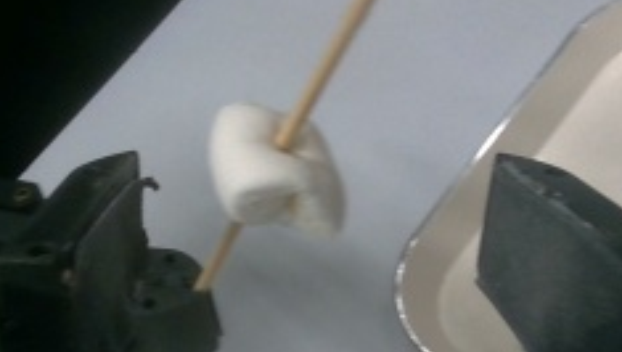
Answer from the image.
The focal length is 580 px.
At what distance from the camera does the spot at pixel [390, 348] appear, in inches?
That's 7.9 inches.
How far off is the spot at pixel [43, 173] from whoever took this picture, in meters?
It's 0.416 meters away.
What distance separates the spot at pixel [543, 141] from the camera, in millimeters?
That's 210 millimeters.
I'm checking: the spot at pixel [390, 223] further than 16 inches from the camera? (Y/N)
N
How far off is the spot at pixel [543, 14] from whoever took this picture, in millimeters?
Looks like 248 millimeters.
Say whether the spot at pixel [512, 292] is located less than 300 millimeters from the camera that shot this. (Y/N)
Y
